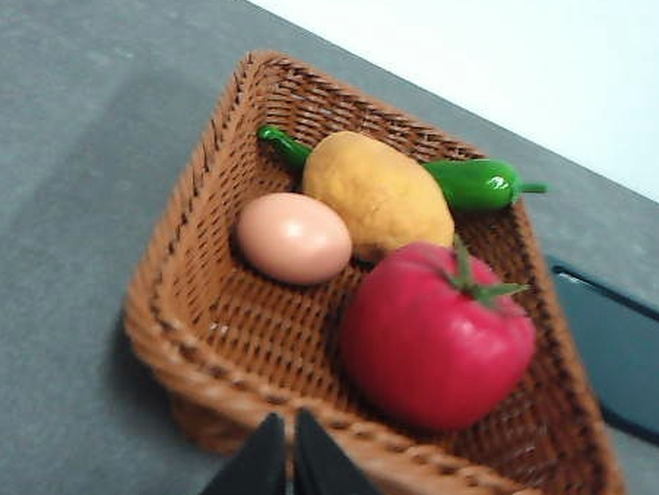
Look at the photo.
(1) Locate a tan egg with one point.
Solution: (294, 237)
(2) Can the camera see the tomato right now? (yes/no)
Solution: Yes.
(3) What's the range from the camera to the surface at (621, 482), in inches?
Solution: It's 10.0 inches away.
